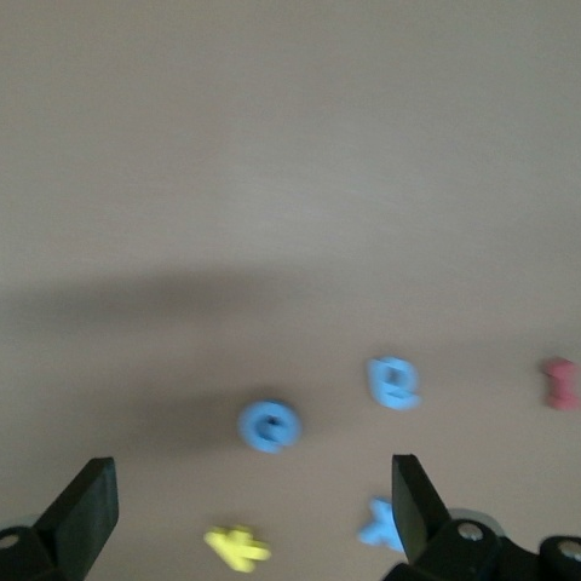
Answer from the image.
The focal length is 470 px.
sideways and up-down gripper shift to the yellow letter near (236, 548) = Left: 0.8 in, then down: 4.9 in.
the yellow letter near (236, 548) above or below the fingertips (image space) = Below.
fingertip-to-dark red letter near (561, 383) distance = 9.5 in.
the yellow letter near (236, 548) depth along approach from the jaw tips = 5.0 in.
